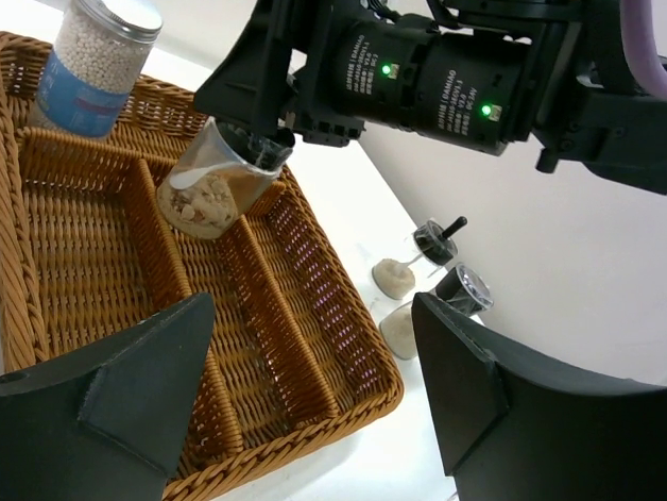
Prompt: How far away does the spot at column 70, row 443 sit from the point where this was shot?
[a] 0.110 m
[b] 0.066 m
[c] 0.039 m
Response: b

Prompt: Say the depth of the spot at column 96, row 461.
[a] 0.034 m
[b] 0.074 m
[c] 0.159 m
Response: b

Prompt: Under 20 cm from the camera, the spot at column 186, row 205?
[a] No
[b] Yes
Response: a

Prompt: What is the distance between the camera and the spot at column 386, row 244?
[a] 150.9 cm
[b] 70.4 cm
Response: b

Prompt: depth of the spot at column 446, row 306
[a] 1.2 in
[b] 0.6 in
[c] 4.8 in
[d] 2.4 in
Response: c

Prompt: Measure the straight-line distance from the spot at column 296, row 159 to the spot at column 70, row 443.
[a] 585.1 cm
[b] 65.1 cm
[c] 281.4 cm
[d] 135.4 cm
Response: b

